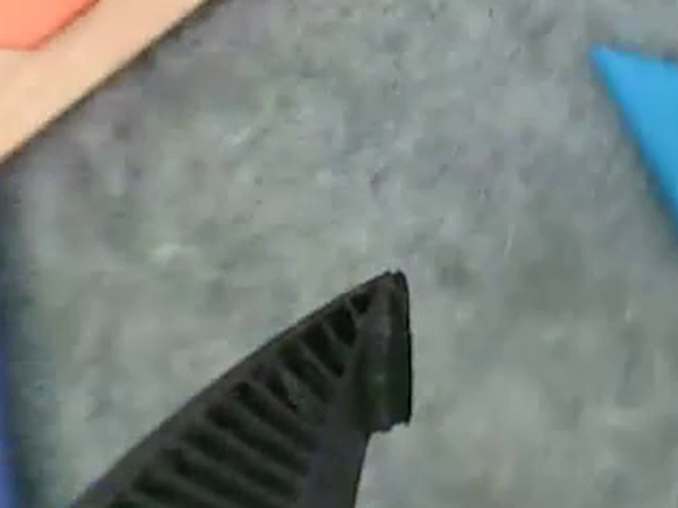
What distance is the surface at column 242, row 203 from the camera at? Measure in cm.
18 cm
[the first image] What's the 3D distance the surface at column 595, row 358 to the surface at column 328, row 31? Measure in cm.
8 cm
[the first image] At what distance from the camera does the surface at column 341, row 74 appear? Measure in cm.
17 cm
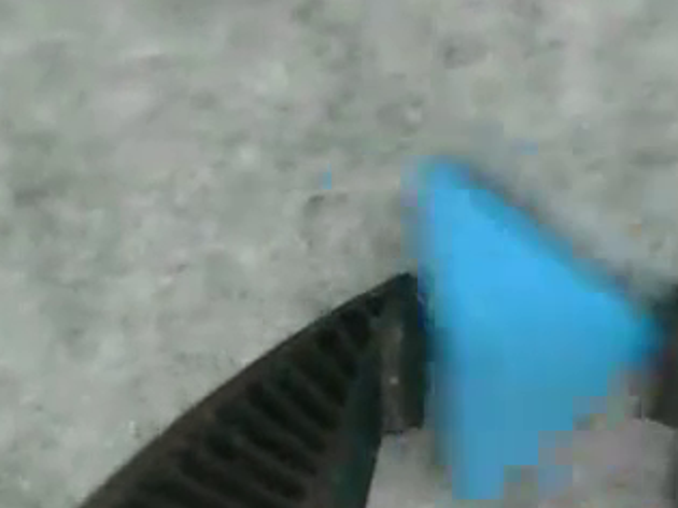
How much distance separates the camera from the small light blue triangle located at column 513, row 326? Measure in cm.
12 cm
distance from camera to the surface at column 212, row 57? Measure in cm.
11 cm
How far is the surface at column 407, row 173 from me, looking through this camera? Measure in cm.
11 cm
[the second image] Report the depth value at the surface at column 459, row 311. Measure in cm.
11 cm
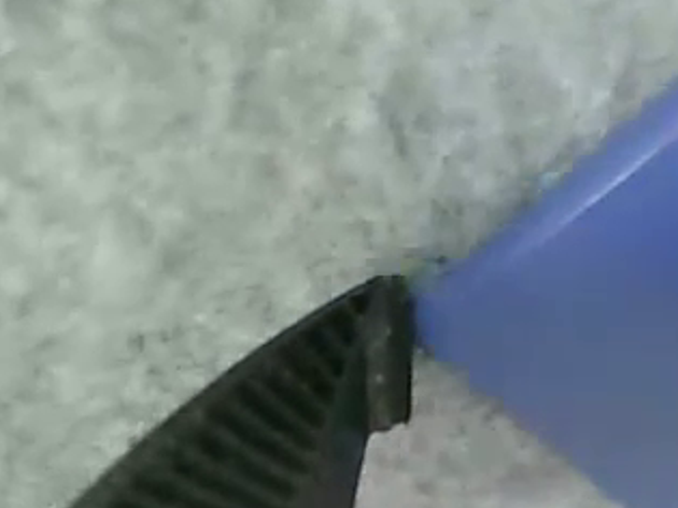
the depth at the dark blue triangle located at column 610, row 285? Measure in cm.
11 cm
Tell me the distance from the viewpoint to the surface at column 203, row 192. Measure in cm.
11 cm
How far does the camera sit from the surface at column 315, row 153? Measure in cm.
11 cm
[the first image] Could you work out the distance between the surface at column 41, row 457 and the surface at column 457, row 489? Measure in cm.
8 cm
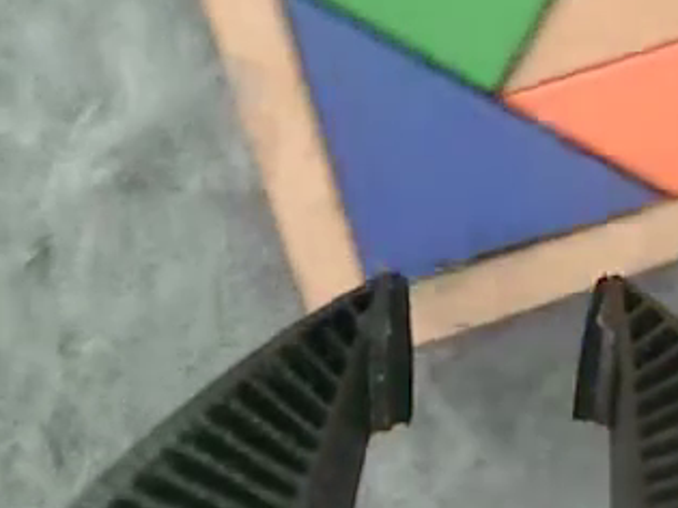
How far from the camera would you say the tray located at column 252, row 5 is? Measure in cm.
14 cm
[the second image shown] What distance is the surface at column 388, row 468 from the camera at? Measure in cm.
14 cm
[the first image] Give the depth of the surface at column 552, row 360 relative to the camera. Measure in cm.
19 cm
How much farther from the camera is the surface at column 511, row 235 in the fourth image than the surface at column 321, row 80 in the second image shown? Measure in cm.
5 cm
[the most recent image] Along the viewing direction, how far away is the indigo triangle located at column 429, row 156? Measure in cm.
15 cm
